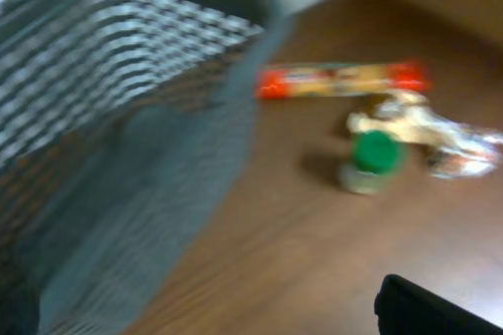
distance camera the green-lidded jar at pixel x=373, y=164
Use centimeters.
44.5 cm
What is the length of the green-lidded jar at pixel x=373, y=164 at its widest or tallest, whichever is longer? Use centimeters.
9.6 cm
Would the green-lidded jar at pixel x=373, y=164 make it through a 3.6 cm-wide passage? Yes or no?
no
